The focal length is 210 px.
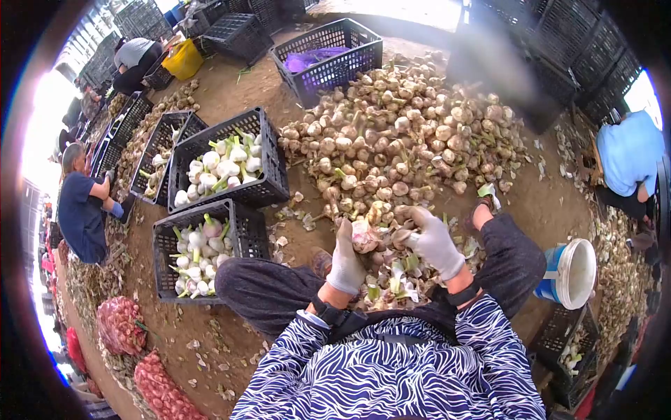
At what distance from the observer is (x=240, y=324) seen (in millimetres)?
663

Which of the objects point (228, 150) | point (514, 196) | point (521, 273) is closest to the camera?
point (521, 273)

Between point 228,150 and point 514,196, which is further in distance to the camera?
point 514,196

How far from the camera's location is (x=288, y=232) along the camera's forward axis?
76.5cm

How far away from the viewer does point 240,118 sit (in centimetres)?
64.5

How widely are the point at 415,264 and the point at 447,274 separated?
0.369 m

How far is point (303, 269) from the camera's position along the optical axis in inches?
22.33

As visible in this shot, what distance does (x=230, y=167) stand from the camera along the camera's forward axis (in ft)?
1.989

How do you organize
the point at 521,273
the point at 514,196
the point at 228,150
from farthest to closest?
1. the point at 514,196
2. the point at 228,150
3. the point at 521,273

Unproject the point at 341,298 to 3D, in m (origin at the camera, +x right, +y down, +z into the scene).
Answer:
(-0.008, 0.153, 0.343)

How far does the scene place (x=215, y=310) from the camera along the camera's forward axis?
68.4 centimetres

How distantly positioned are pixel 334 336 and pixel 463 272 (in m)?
0.256

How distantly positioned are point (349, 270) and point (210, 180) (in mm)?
563

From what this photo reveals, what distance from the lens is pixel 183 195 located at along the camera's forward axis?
0.599 metres

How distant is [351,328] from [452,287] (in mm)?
193

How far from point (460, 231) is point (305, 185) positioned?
2.028ft

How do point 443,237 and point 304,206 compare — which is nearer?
point 443,237

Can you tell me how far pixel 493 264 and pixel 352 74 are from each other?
90.0 centimetres

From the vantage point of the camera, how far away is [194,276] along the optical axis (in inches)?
21.26

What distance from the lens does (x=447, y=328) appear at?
37.7cm

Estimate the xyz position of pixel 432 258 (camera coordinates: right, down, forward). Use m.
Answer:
(0.140, 0.081, 0.322)

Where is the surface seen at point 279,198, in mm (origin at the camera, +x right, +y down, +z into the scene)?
(-245, -38, 760)

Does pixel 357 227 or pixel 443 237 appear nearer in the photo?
pixel 443 237
